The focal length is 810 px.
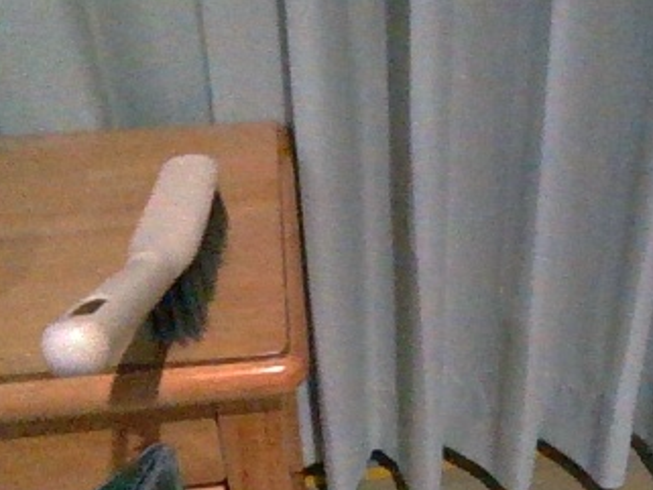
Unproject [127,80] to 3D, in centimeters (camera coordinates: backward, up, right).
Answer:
(-81.1, 15.5, -18.6)

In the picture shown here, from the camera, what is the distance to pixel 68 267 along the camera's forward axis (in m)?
0.535

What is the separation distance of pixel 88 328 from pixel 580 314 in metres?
0.693

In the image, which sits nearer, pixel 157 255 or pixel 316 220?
pixel 157 255

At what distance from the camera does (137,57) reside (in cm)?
80.0

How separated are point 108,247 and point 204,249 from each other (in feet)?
0.202

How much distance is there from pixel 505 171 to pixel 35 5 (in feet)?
1.546

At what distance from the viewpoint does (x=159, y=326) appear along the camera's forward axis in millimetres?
478

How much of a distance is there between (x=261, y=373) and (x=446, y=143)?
1.394ft

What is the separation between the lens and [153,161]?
681 millimetres

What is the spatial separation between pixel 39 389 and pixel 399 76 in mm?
469

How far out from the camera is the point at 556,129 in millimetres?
786

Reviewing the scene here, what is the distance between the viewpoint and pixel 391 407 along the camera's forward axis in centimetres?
99.1

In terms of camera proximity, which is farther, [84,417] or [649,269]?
[649,269]

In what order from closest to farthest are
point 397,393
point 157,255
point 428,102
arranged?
1. point 157,255
2. point 428,102
3. point 397,393

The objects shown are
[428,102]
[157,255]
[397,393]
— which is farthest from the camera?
[397,393]

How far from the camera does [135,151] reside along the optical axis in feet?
2.305

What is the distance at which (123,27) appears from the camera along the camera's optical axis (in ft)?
2.581

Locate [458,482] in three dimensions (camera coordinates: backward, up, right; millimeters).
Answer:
(-1029, -311, 172)

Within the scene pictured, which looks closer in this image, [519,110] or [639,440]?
[519,110]

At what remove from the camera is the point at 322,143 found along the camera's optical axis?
78.2 cm

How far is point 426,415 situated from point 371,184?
283 millimetres

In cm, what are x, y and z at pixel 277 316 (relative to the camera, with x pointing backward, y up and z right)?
(-47.2, -4.1, -2.7)
